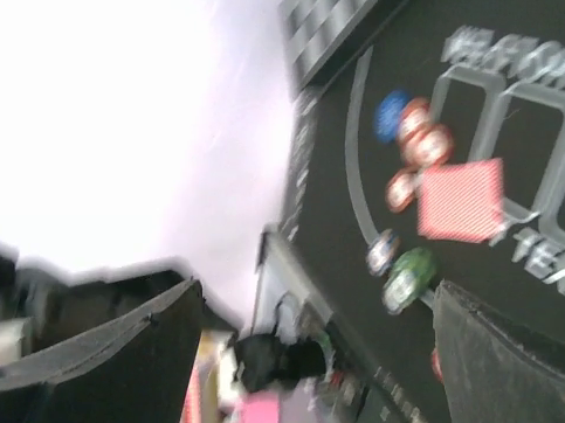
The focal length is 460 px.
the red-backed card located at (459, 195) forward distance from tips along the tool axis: 0.220 m
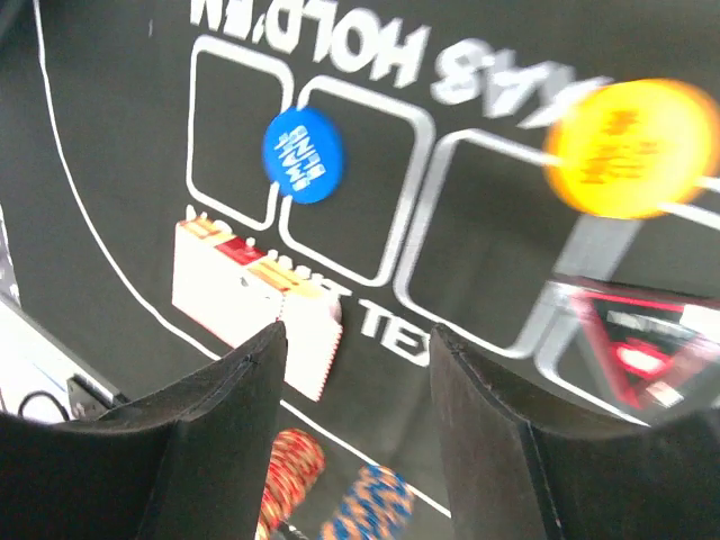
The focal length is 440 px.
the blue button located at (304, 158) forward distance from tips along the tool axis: 0.115 m
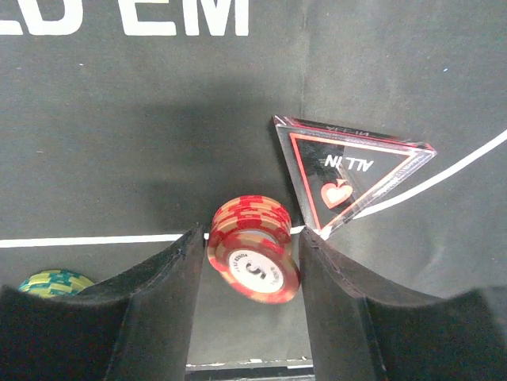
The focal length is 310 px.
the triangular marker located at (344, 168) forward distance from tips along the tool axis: 0.013 m
